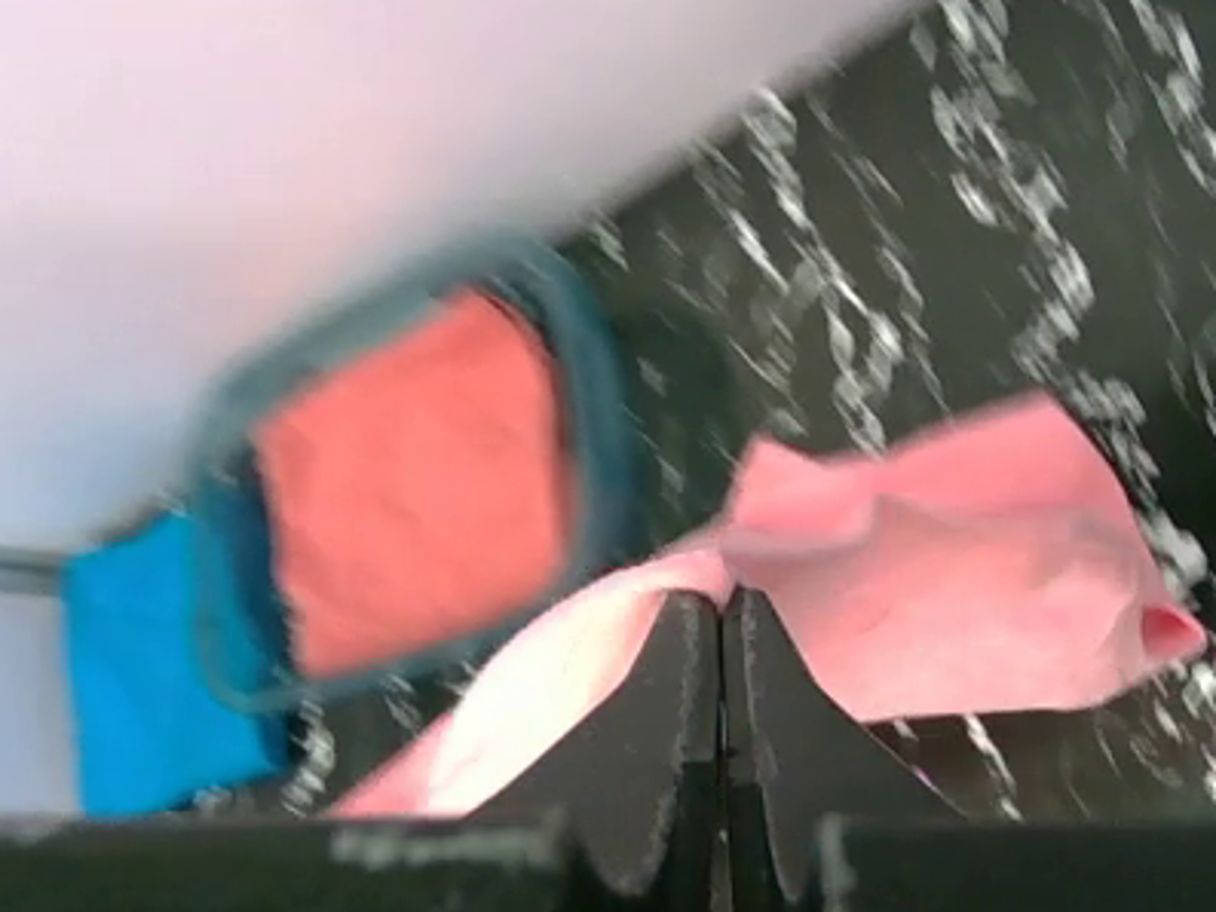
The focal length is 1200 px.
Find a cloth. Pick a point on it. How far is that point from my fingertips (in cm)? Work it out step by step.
Where the fingertips would meet: at (720, 613), depth ~ 14.9 cm
Cloth: at (411, 472), depth ~ 81.3 cm
Ahead = object depth - fingertip depth = 81.3 - 14.9 = 66.4 cm
Right of the fingertips ~ -21.7 cm
Down from the fingertips ~ -0.8 cm
Total distance = sqrt(ahead**2 + right**2 + down**2) = sqrt(66.4**2 + (-21.7)**2 + (-0.8)**2) = 69.9 cm
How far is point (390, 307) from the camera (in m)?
0.803
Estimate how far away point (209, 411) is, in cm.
87.6
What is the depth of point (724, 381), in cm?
72.7
